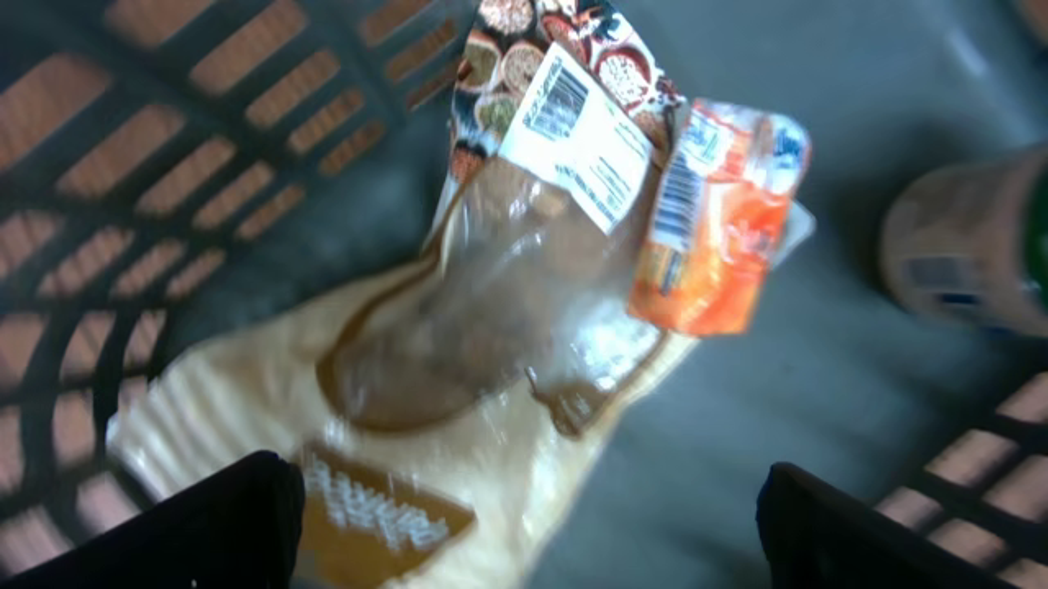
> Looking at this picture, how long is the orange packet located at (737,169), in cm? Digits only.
7.0
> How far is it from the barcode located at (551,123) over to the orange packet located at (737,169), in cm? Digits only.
5.8
